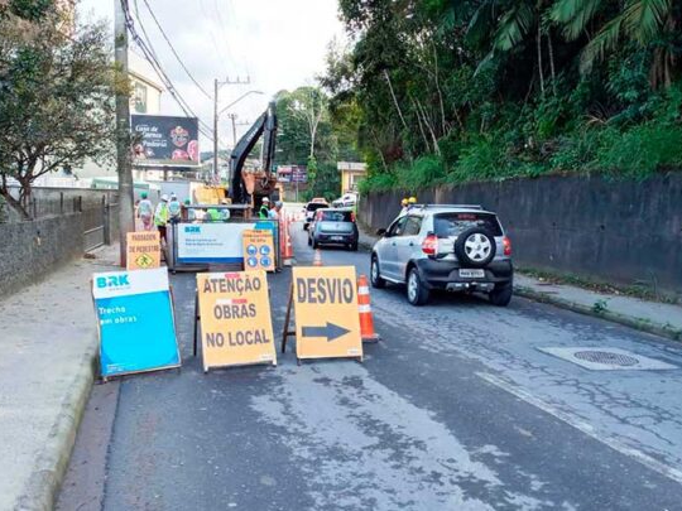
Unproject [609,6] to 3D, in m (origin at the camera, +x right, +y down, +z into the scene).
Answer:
(6.00, -5.56, 15.41)

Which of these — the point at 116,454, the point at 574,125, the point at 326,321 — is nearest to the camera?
the point at 116,454

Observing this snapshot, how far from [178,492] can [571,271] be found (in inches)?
508

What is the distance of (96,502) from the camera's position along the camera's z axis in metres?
4.39

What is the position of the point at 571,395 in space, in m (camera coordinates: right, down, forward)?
(2.21, 1.34, 6.63)

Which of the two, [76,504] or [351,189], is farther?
[351,189]

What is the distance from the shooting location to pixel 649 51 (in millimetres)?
14396

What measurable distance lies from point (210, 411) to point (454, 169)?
1855cm

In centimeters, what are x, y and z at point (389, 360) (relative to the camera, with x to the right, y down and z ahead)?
(57, 122, 814)

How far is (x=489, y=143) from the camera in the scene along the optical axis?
2119 cm

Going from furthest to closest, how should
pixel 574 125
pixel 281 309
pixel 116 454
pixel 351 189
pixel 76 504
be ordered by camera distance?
1. pixel 351 189
2. pixel 574 125
3. pixel 281 309
4. pixel 116 454
5. pixel 76 504

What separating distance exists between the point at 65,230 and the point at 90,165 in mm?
32638

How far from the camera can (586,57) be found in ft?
49.1

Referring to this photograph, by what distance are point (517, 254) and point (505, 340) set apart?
31.2ft

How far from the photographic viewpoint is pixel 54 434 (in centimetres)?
515

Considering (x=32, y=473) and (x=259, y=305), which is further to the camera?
(x=259, y=305)

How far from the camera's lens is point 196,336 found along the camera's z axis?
8368mm

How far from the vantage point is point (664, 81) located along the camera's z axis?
14.5 metres

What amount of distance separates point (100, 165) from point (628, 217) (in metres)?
11.9

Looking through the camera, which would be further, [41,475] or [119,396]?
[119,396]

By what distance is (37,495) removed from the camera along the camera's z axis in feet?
13.7

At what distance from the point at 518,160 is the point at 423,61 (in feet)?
27.6

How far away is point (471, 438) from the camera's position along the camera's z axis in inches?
214
